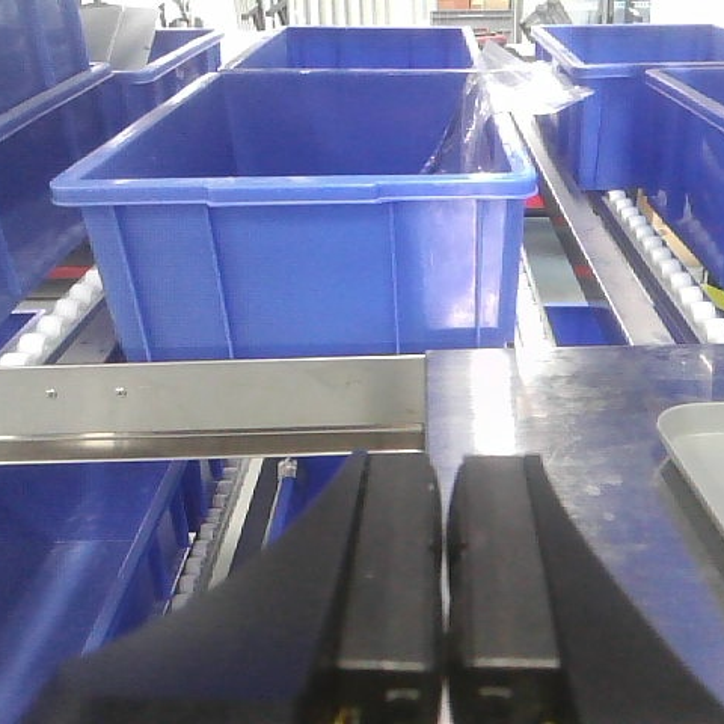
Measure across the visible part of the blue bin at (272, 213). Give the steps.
Physical size ≈ 31.9 cm
Edges: (87, 218), (523, 207)
Size in pixels = √((523 − 87)² + (218 − 207)²) = 436 px
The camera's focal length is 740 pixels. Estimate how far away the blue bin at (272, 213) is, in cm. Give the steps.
Distance from the camera = focal length × physical size / size in pixels = 740 × 31.9 / 436 = 54.1 cm
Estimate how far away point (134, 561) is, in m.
0.948
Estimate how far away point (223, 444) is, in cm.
61.3
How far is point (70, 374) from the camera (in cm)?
59.6
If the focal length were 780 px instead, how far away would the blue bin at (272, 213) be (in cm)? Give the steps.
Distance from the camera = focal length × physical size / size in pixels = 780 × 31.9 / 436 = 57.1 cm
